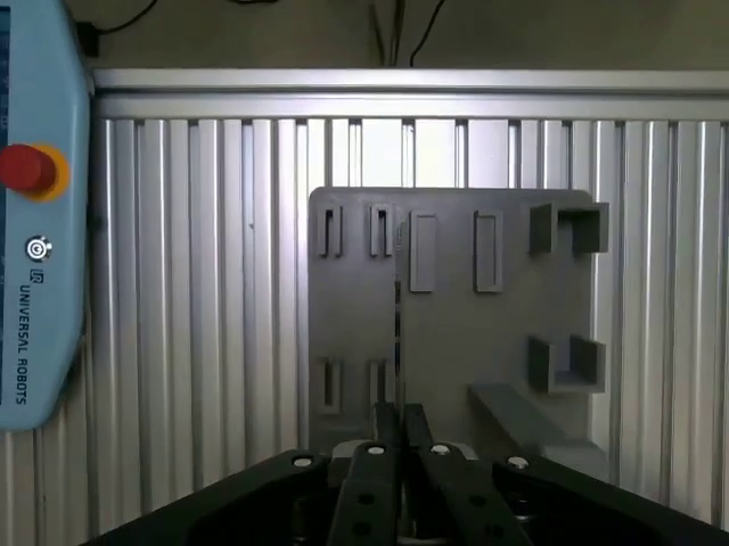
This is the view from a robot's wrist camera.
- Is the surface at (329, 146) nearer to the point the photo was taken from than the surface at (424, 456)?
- no
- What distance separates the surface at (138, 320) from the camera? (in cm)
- roughly 33.3 centimetres
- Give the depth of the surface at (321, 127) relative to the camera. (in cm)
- roughly 33.1 centimetres
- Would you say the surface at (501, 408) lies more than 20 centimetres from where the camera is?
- yes
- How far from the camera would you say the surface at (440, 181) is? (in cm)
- roughly 33.2 centimetres
